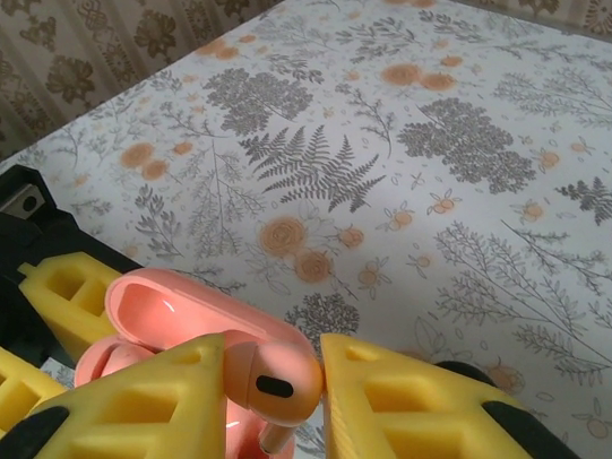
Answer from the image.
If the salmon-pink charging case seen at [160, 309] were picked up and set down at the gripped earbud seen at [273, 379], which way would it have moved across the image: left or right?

right

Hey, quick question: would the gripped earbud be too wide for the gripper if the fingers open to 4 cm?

no

